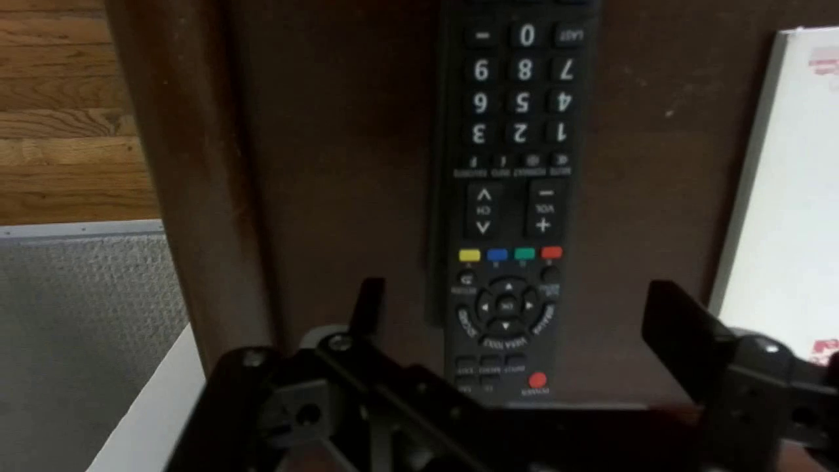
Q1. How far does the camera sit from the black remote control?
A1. 16.6 cm

